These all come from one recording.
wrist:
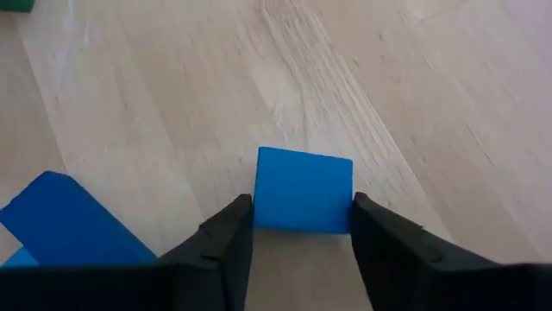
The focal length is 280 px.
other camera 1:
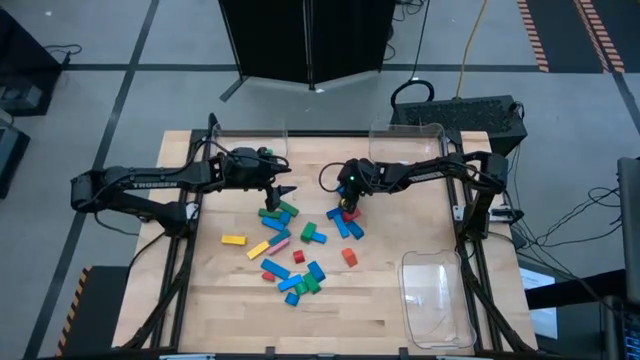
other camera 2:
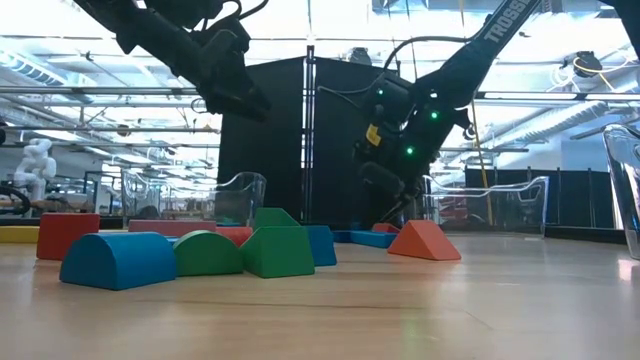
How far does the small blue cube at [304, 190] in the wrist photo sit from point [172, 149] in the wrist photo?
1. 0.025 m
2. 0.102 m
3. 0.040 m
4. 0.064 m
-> 4
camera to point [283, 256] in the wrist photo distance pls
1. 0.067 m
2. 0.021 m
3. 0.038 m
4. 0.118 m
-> 4
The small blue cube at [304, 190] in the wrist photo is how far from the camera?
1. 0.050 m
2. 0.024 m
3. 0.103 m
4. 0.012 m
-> 3
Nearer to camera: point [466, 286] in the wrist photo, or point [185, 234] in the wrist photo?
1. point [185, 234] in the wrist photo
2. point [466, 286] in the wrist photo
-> 2
